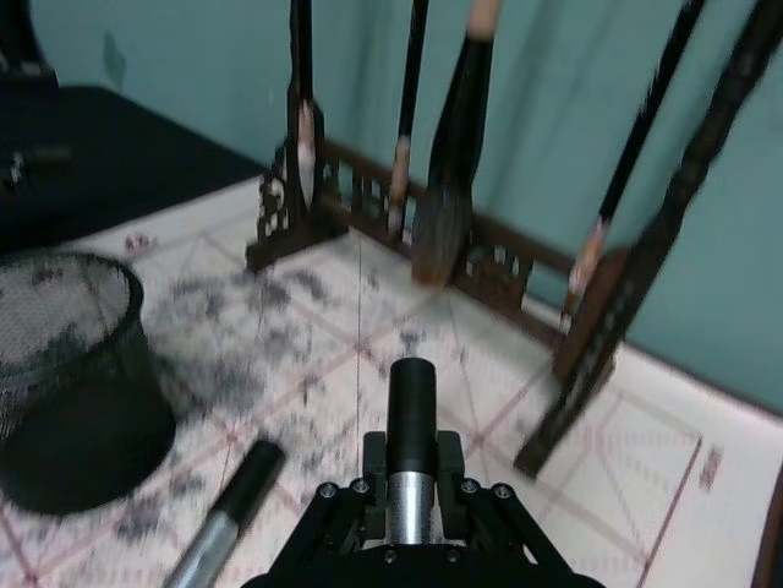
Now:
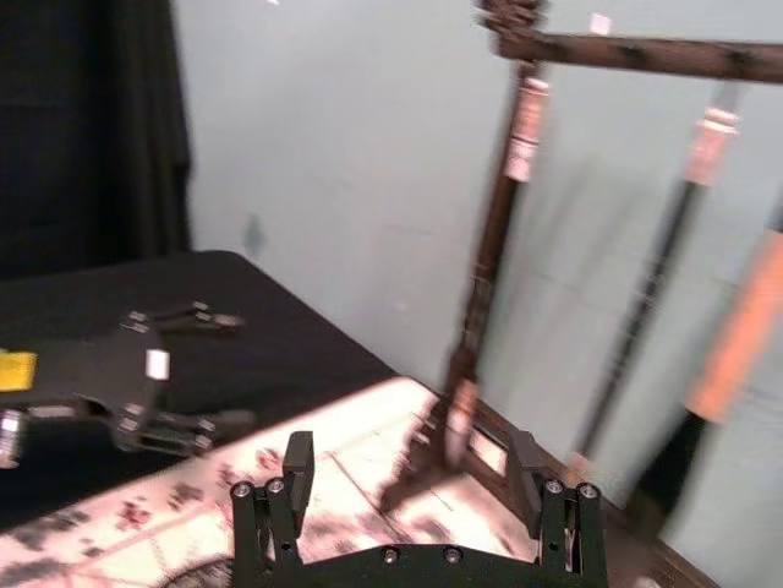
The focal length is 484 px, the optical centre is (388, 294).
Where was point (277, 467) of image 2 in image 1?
[145, 248]
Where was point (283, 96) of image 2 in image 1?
out of view
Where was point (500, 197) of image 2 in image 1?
out of view
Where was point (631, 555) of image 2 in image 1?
[440, 208]
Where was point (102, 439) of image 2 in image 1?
out of view
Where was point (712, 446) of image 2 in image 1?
[547, 153]
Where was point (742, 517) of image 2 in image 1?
[573, 216]
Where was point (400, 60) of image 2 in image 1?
out of view
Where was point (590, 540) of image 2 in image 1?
on the gripper
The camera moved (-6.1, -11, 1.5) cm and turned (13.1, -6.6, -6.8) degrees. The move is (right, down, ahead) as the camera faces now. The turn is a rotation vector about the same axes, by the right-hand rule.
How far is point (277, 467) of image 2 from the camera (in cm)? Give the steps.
In image 1: (145, 248)
Lens distortion: small
Without the rotation = (145, 248) rotated by (-13.1, 6.6, 6.8) degrees = (212, 335)
Disparity in y = 335 − 467 = -132 px
Pixels from centre = 335 − 294 = 41 px
Depth = (focal length × move down − pixels from centre × move ahead) / disparity = (484 × (-11) − 41 × 1.5) / (-132) = (-5324 − 61.5) / (-132) = -5385.5 / (-132) = 40.8 cm
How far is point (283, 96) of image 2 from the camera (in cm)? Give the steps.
In image 1: out of view, so can't triangulate
Depth ≈ 61.7 cm
